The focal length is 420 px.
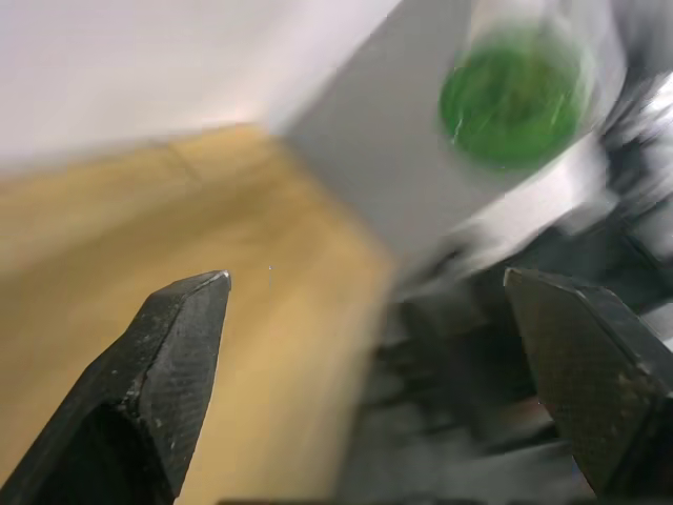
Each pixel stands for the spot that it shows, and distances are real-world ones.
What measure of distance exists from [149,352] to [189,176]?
38.3 cm

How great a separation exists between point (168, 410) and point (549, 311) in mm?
75

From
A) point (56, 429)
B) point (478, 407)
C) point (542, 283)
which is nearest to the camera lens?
point (56, 429)

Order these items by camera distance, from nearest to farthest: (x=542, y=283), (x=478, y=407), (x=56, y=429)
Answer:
(x=56, y=429) < (x=542, y=283) < (x=478, y=407)

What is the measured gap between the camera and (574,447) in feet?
0.24

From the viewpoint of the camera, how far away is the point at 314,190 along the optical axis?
27.20 inches

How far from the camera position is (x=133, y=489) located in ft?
0.20

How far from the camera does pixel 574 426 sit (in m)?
0.07

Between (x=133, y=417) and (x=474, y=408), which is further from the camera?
(x=474, y=408)

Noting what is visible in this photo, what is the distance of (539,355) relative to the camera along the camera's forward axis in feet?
0.28

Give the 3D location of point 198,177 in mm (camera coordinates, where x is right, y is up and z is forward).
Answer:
(-137, 73, 430)

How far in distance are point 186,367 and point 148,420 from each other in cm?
1.3

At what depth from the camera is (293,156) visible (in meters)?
0.81

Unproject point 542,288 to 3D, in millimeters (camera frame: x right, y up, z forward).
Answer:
(46, -9, 89)

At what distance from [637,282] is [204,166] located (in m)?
0.84

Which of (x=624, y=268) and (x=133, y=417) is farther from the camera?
(x=624, y=268)

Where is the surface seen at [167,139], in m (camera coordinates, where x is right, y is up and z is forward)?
(-0.170, 0.113, 0.433)

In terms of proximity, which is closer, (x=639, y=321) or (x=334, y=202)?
(x=639, y=321)

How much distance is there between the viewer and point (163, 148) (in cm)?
41.7

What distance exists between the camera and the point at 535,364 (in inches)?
3.51

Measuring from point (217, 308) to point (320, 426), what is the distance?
0.910 feet

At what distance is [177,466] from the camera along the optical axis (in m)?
0.07

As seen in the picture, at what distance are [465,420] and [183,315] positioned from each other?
0.85 metres
